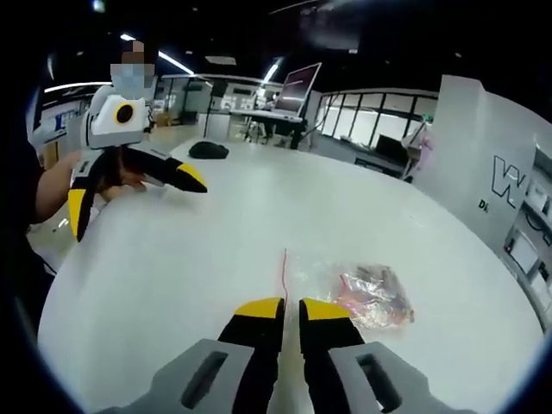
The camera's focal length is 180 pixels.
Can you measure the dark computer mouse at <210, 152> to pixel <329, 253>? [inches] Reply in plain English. Straight-line distance, the dark computer mouse at <210, 152> to pixel <329, 253>: 14.7 inches.
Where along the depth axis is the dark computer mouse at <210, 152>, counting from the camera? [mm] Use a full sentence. The distance from the camera to the dark computer mouse at <210, 152> is 409 millimeters.
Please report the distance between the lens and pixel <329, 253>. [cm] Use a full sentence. The camera sees pixel <329, 253> at a depth of 21.4 centimeters.
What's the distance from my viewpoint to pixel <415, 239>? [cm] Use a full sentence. From where the picture was taken, pixel <415, 239> is about 31.1 centimeters away.
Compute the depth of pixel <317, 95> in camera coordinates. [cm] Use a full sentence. The range from the camera to pixel <317, 95> is 437.1 centimeters.
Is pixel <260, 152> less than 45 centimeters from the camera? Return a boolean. False
